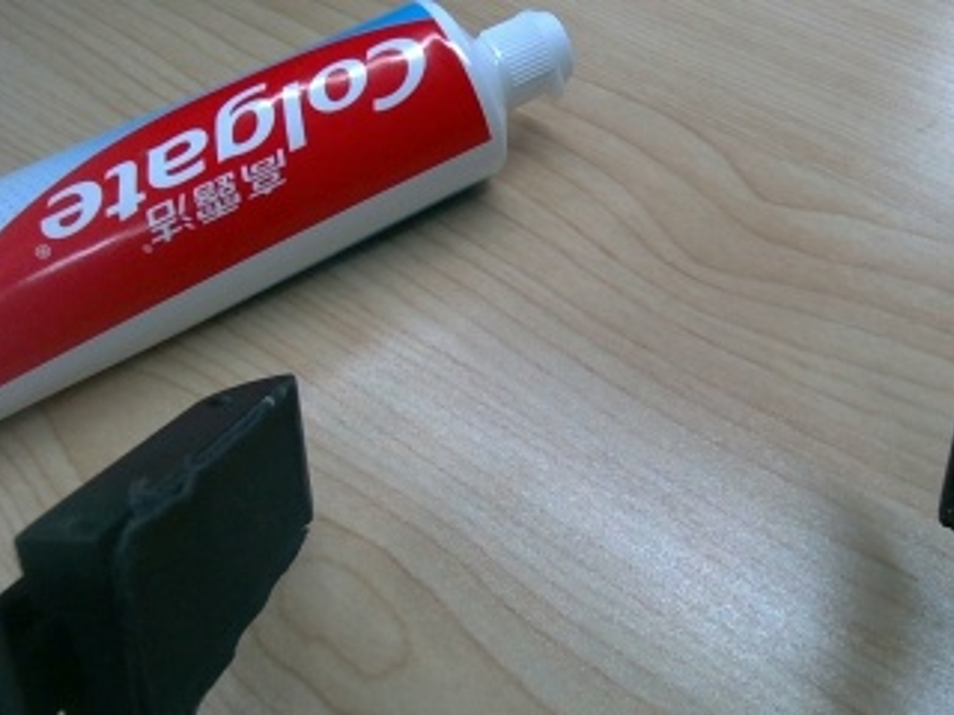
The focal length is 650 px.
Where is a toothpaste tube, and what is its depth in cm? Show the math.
Location: (138, 230)
Edges: (184, 106), (270, 283)
Size in the image = √((270 − 184)² + (283 − 106)²) = 197 px
True size ≈ 3.4 cm
Distance = focal length × true size / size in the image = 650 × 3.4 / 197 = 11.2 cm
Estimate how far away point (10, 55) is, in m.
0.18
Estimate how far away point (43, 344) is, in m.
0.11
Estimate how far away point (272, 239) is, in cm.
11.9
